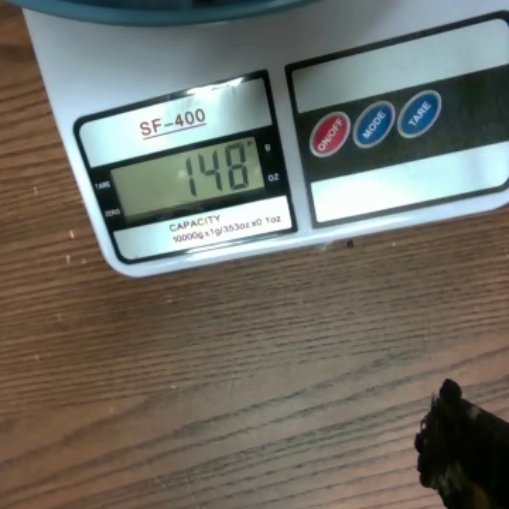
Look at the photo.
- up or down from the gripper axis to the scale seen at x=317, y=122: up
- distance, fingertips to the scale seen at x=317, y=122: 4 inches
